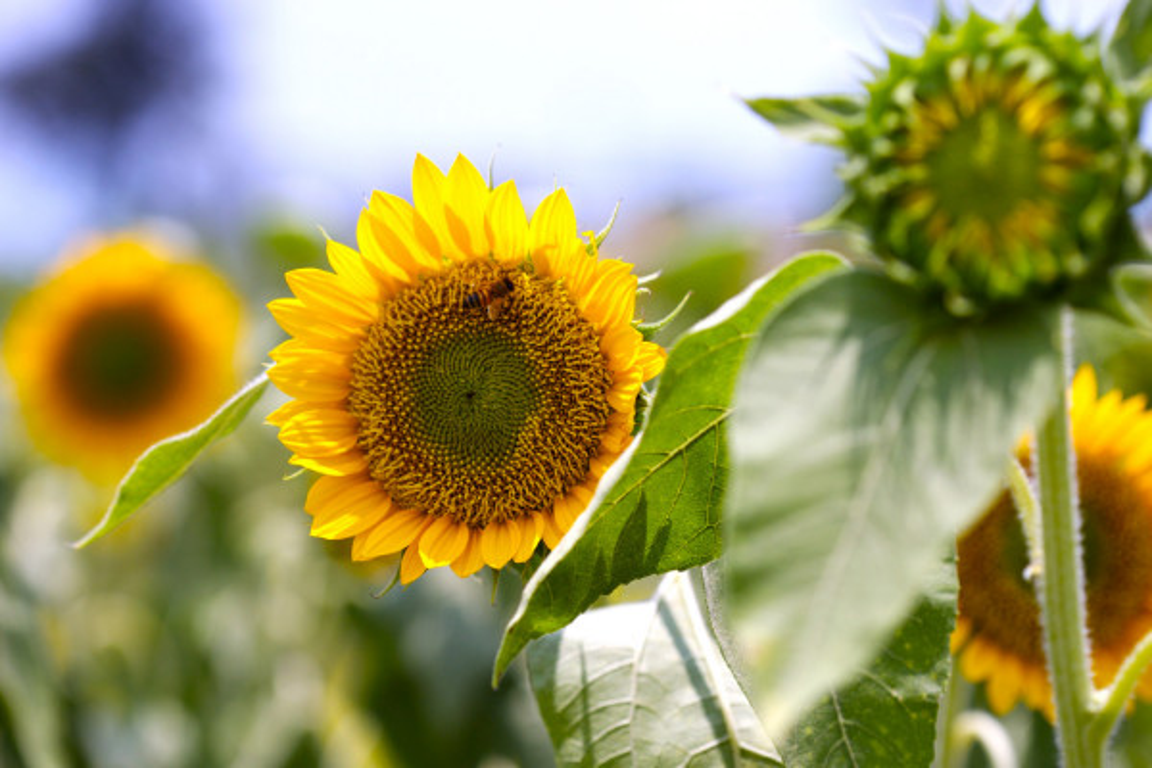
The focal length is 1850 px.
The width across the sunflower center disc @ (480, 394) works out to 98 mm.
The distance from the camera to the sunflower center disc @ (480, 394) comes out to 667 mm.
